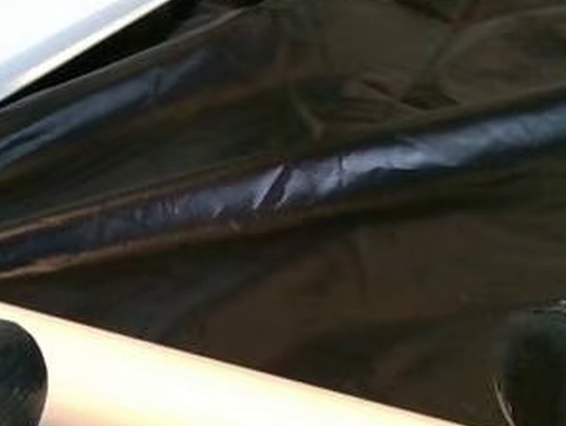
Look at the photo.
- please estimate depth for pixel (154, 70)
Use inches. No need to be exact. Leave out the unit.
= 16
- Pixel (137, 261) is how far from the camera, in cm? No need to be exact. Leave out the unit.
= 27
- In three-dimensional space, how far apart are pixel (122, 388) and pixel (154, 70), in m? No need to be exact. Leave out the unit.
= 0.27
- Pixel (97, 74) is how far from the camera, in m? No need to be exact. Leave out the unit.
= 0.40
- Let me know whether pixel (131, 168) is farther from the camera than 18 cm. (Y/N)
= Y
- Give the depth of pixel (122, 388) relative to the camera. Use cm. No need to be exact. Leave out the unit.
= 17
